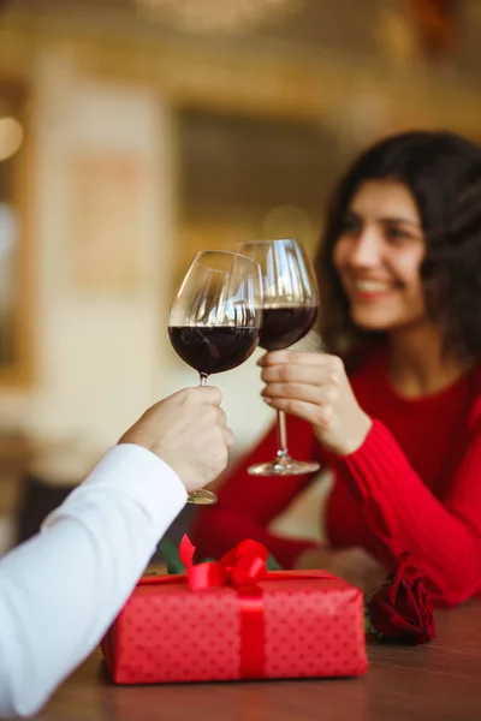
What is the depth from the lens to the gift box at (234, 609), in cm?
88.9
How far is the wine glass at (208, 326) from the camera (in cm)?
104.6
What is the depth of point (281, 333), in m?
1.258
